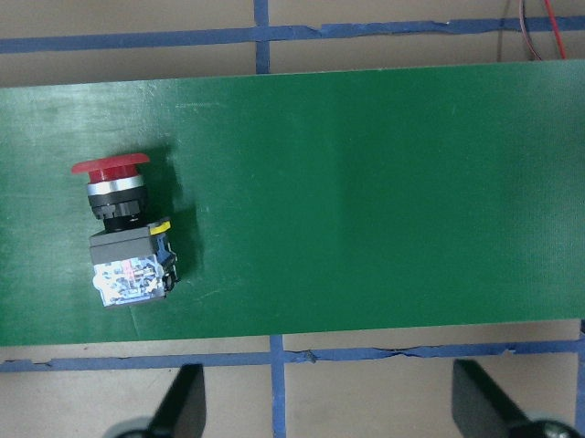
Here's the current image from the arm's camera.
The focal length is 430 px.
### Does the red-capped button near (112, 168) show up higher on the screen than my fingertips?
yes

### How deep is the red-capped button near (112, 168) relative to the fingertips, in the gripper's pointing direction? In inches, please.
approx. 2.9 in

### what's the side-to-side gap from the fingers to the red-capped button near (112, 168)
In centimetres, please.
left: 10.8 cm

